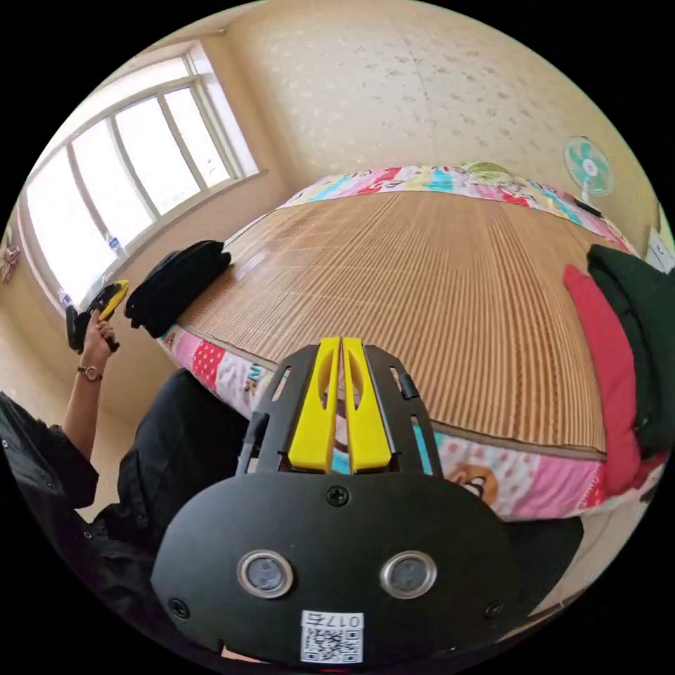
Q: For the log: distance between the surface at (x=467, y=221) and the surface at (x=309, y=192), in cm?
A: approx 104.4 cm
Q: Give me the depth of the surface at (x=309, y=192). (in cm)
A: 101.5 cm or so.
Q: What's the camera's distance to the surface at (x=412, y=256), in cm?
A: Somewhere near 32.9 cm.
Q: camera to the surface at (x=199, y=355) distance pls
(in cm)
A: Roughly 33.0 cm.
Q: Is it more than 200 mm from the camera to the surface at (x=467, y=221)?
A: Yes.
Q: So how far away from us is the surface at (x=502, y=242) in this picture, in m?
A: Approximately 0.299 m.
